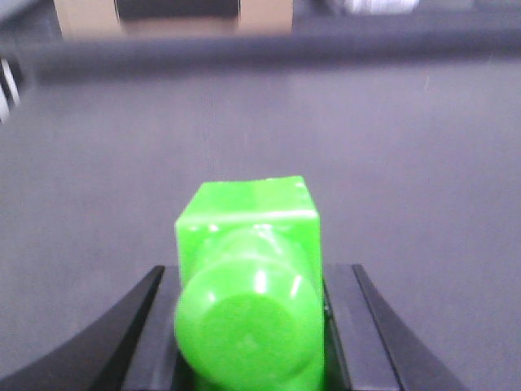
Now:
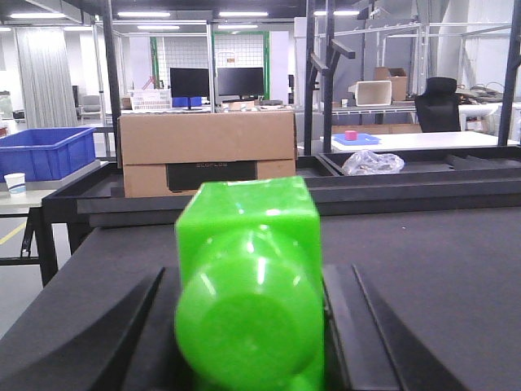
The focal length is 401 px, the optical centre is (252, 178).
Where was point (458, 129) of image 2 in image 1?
out of view
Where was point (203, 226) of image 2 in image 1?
moved
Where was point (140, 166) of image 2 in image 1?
out of view
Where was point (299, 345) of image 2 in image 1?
moved
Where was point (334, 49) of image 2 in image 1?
out of view
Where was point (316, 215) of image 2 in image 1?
moved
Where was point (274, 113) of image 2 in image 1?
out of view
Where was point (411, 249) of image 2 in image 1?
[437, 117]
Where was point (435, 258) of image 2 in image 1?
[468, 130]
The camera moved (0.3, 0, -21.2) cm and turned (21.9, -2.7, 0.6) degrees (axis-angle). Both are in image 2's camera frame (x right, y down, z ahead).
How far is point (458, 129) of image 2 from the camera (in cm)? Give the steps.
Match in image 1: out of view, so can't triangulate
Depth ≈ 308.9 cm
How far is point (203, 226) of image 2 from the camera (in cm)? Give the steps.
Match in image 1: it moved, so can't triangulate
Depth ≈ 9.1 cm
